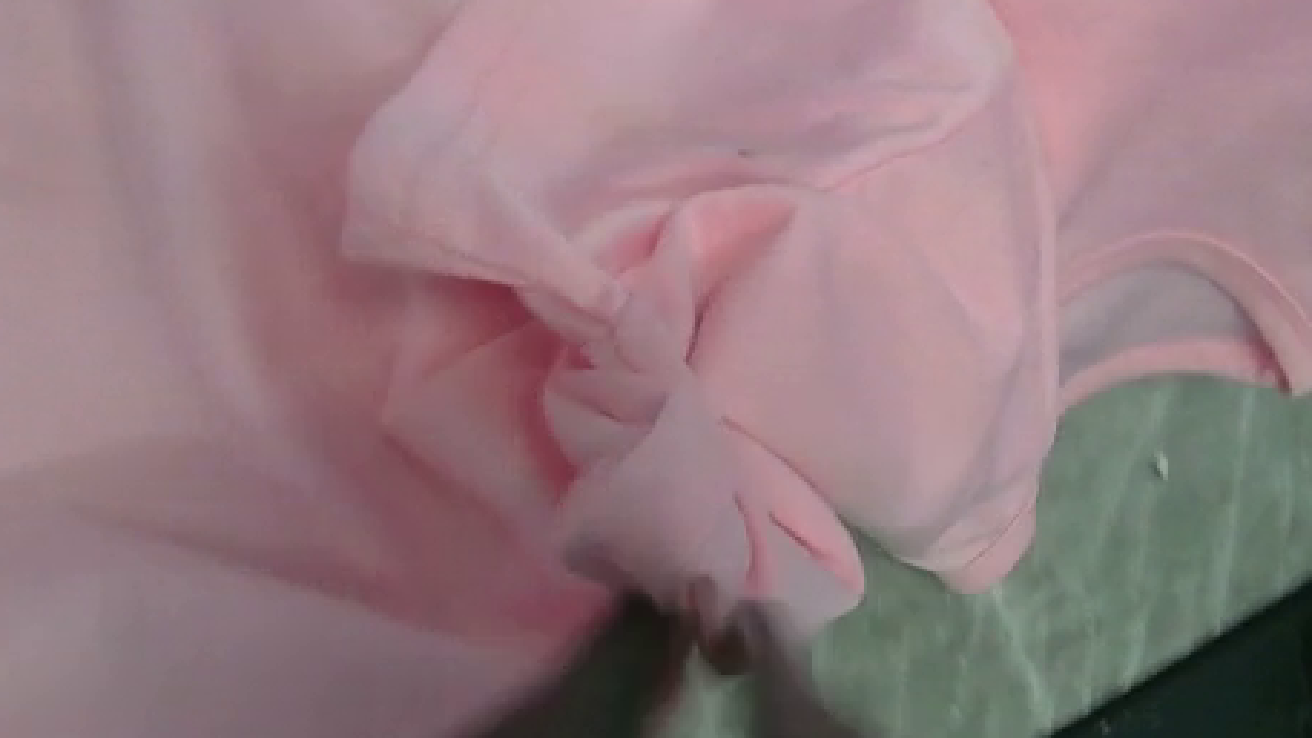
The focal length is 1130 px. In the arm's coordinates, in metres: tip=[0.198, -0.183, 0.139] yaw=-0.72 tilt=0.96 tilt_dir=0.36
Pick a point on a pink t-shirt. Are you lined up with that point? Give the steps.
Pink t-shirt: pixel (403, 222)
Where the gripper would land, going straight down: (662, 610)
Error right in the picture ~ -0.009 m
Error up in the picture ~ 0.064 m
Picture right, in the arm's axes = (cos(yaw), sin(yaw)) = (cos(-0.72), sin(-0.72)) = (0.752, -0.659)
Picture up, in the arm's axes = (-sin(yaw), cos(yaw)) = (0.659, 0.752)
Move = error right * picture right + error up * picture up = -0.009 * (0.752, -0.659) + 0.064 * (0.659, 0.752) = (0.035, 0.054) m
New position = tip + move = (0.198, -0.183) + (0.035, 0.054) = (0.233, -0.129) m
Length of the move = sqrt(0.035**2 + 0.054**2) = 0.064 m
Lined up (within 0.02 m)? 0.064 >= 0.02, so no
